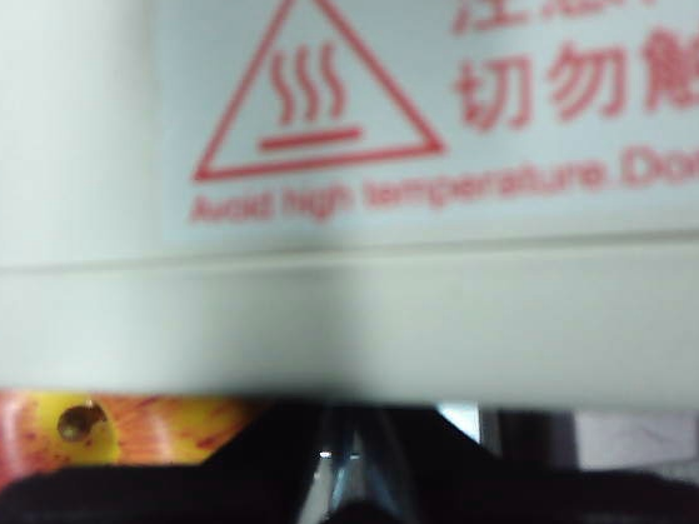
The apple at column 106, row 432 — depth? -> About 4.4 inches
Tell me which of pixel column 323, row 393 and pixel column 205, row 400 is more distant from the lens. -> Pixel column 205, row 400
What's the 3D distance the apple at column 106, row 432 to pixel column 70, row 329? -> About 2.3 inches
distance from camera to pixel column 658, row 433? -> About 3.2 inches
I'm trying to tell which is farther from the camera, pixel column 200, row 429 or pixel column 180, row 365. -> Pixel column 200, row 429
